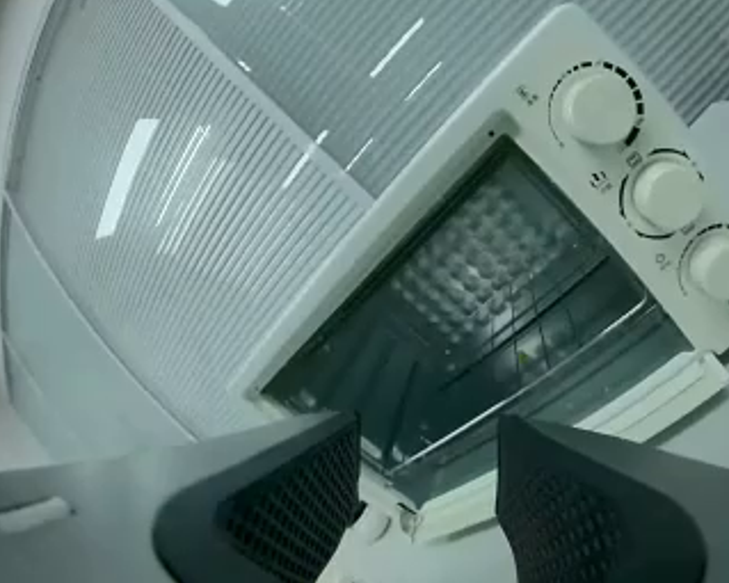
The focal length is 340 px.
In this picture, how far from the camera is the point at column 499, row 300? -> Approx. 464 mm.
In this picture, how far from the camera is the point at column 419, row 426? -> Approx. 428 mm.
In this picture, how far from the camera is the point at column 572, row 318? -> Approx. 372 mm.
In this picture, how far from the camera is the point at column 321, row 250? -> Approx. 746 mm.
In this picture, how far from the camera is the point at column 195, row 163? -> Approx. 770 mm.
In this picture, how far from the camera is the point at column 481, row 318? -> Approx. 487 mm.
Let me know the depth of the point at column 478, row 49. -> Approx. 498 mm.
